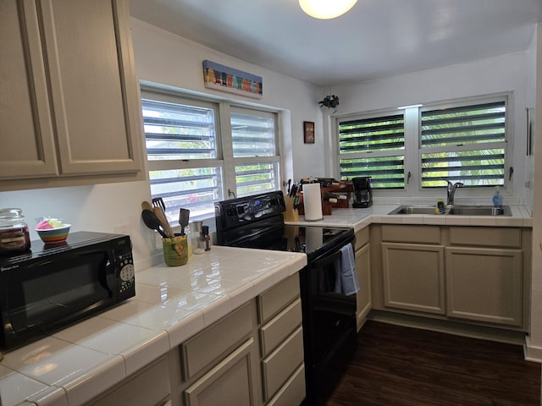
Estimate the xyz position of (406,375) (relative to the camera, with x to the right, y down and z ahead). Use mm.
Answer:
(825, 1046, 2148)

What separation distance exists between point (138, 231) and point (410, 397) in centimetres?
171

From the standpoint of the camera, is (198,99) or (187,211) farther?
(198,99)

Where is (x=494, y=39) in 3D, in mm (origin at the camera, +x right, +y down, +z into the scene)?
(1499, -1101, 2377)

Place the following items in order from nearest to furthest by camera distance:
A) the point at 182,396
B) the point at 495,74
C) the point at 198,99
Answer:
the point at 182,396, the point at 198,99, the point at 495,74

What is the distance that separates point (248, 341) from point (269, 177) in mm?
1810

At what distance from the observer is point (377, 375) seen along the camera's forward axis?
2.16 metres

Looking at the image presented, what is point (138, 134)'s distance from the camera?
4.39ft

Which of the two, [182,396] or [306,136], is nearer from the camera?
[182,396]

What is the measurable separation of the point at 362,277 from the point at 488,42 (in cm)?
186

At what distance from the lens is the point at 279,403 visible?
157 cm

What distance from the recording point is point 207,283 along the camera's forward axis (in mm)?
1383

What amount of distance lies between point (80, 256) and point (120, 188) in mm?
601

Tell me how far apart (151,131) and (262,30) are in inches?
33.5

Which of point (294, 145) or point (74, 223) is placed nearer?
point (74, 223)

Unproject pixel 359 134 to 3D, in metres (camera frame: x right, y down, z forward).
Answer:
(0.89, -0.70, 3.58)

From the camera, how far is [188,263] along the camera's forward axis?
1.71 metres

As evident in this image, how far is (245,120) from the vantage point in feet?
9.04

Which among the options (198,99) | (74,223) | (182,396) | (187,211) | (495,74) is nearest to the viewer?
(182,396)

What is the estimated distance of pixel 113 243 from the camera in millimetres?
1181

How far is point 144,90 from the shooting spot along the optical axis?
1.96 metres

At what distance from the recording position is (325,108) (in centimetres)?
364

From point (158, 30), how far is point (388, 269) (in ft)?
7.37
